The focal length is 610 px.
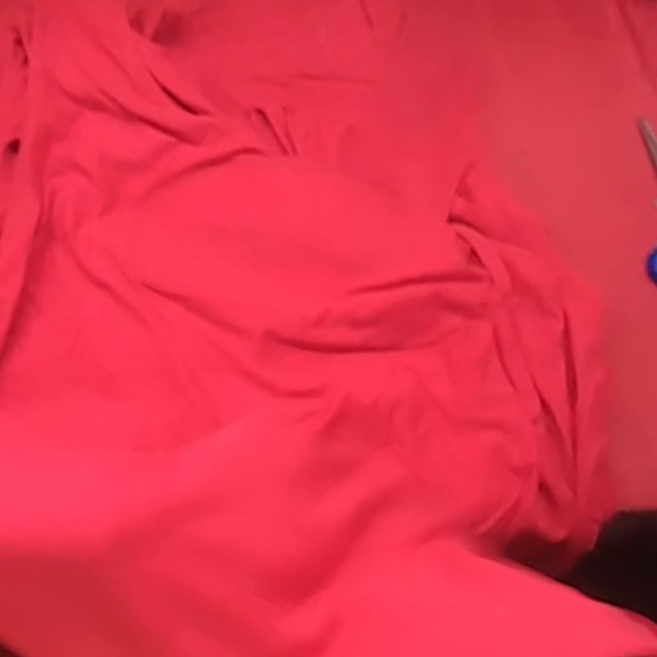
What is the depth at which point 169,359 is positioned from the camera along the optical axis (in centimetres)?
46.3

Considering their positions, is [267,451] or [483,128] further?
[483,128]

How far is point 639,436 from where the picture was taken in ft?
1.762

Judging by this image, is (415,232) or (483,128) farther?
(483,128)

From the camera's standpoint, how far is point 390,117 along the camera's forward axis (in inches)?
23.25

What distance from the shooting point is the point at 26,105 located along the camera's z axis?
500 mm

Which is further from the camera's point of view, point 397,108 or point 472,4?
point 472,4

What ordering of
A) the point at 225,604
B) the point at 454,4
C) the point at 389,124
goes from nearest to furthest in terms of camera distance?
1. the point at 225,604
2. the point at 389,124
3. the point at 454,4

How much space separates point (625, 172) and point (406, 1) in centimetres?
26.1

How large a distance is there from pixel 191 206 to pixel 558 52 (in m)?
0.405

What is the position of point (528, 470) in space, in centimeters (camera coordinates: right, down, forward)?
(13.7, 10.6, 48.7)

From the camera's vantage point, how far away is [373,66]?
611 millimetres

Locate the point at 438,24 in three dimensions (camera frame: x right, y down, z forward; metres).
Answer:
(0.092, -0.287, 0.645)

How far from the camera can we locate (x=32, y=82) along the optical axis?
50.5 cm

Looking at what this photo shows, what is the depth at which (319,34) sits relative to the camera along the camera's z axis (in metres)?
0.613

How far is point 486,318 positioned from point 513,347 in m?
0.030

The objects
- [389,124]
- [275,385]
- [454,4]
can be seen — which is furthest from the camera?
[454,4]

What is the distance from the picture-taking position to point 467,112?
2.014 ft

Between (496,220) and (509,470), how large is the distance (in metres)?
0.207

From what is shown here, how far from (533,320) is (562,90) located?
0.879ft

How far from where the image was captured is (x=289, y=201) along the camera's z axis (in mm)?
535

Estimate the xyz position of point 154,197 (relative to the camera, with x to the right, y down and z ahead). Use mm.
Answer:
(-154, -113, 514)

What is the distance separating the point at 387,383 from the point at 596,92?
1.251 ft
